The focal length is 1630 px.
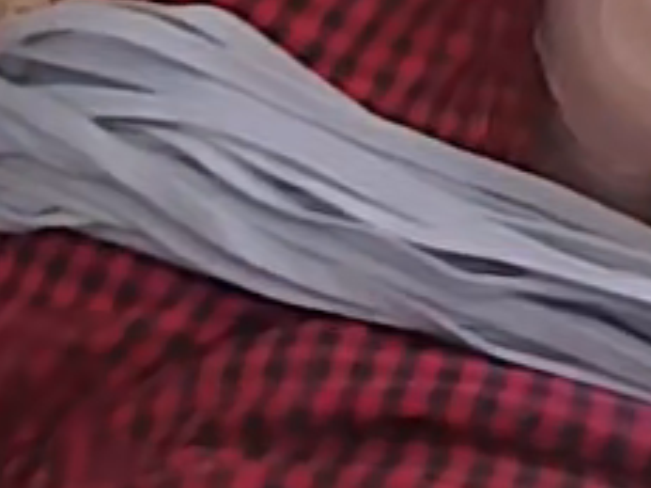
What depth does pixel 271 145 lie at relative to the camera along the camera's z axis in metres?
0.390

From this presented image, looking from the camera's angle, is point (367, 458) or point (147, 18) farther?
point (147, 18)

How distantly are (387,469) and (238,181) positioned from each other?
0.260ft

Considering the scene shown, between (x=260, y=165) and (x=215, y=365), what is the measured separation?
0.048 m

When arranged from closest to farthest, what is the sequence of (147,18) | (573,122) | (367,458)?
(367,458)
(147,18)
(573,122)

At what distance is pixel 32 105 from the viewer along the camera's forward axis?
0.398m

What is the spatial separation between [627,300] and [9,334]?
0.496ft

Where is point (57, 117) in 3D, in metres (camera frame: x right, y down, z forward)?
(-0.064, -0.030, 0.396)

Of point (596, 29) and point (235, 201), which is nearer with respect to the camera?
point (235, 201)

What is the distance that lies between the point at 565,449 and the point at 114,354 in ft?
0.364

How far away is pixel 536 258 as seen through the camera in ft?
1.269

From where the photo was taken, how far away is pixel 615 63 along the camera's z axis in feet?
1.418

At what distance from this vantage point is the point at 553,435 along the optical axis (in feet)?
1.188

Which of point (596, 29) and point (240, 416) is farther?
point (596, 29)

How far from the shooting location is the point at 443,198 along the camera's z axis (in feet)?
1.306

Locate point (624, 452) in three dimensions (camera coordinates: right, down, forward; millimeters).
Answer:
(68, 47, 364)

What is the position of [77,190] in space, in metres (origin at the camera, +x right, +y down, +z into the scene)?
(-0.060, -0.013, 0.399)

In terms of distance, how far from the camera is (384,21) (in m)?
0.405

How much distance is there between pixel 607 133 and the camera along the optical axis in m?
0.446

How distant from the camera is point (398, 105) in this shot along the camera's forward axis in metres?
0.410

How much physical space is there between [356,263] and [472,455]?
5.4 cm

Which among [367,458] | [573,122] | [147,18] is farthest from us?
[573,122]

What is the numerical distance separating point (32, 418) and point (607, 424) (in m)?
0.137
